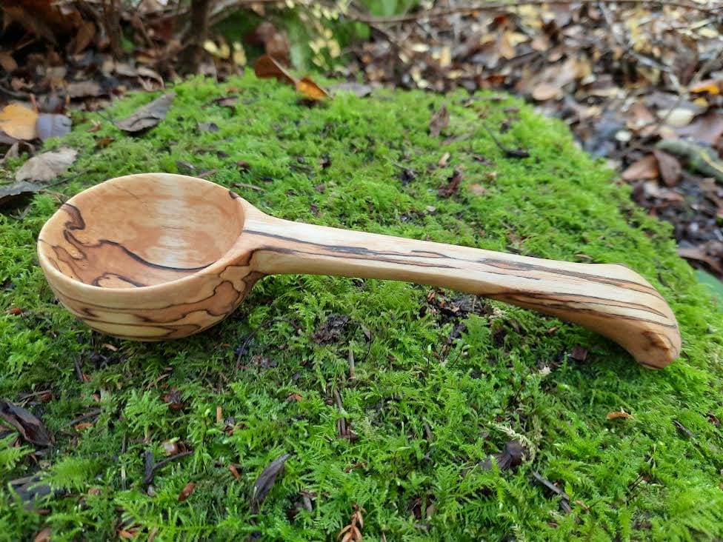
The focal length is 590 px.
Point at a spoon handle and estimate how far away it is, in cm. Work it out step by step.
Pixel: (485, 277)
Edges: (245, 229), (675, 318)
Size in the image = √((675 - 245)² + (318 - 229)²) = 439 px
Real size ≈ 11.7 cm
Depth = focal length · real size / size in the image = 590 · 11.7 / 439 = 15.7 cm
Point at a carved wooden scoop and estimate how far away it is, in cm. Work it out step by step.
Pixel: (238, 244)
Edges: (38, 240), (664, 302)
Size in the image = √((664 - 38)² + (302 - 240)²) = 629 px
Real size ≈ 16.9 cm
Depth = focal length · real size / size in the image = 590 · 16.9 / 629 = 15.9 cm
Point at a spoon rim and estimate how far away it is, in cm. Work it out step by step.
Pixel: (134, 289)
Edges: (39, 259), (245, 221)
Size in the image = √((245 - 39)² + (259 - 221)²) = 209 px
Real size ≈ 5.2 cm
Depth = focal length · real size / size in the image = 590 · 5.2 / 209 = 14.7 cm
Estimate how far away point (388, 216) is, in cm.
20.5
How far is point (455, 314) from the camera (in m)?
0.18
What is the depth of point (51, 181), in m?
0.20
